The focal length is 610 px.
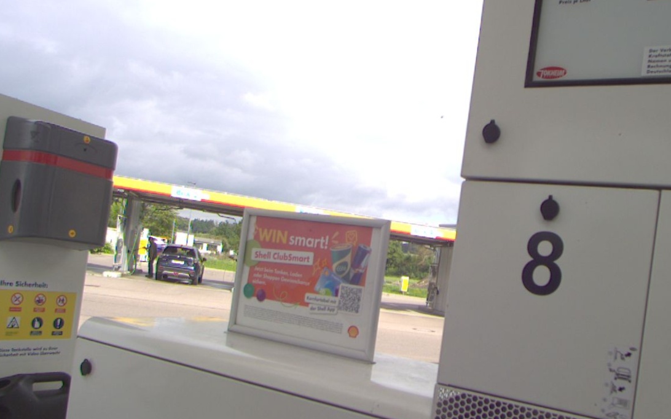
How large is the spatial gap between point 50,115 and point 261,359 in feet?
23.7

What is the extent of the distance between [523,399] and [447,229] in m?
18.3

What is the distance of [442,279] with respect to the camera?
29.0 metres

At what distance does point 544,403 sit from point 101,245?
8244 millimetres

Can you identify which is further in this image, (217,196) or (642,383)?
(217,196)

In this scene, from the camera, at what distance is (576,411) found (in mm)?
8386

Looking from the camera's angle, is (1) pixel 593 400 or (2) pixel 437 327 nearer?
(1) pixel 593 400

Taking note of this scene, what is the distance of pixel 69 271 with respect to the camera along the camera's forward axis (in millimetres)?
2261

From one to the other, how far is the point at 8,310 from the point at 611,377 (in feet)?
38.0

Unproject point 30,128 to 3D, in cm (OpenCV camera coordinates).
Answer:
(-95, -24, 203)

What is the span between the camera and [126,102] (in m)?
2.18

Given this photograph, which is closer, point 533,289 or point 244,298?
point 244,298

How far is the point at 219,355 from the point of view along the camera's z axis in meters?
8.90

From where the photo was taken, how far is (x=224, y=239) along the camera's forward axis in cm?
140

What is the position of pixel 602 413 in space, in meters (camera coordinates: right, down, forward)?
(4.00, 2.94, 8.57)

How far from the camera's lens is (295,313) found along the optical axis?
63.8 ft

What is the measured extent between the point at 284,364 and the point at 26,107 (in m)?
7.34

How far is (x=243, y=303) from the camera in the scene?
20.5m

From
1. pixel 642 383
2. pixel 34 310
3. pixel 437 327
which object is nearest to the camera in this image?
pixel 34 310

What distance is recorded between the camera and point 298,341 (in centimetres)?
1347

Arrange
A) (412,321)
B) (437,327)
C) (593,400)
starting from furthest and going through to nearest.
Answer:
1. (412,321)
2. (437,327)
3. (593,400)

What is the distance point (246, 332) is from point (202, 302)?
5418 millimetres

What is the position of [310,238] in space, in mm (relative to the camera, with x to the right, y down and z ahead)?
(-61, 75, 1583)
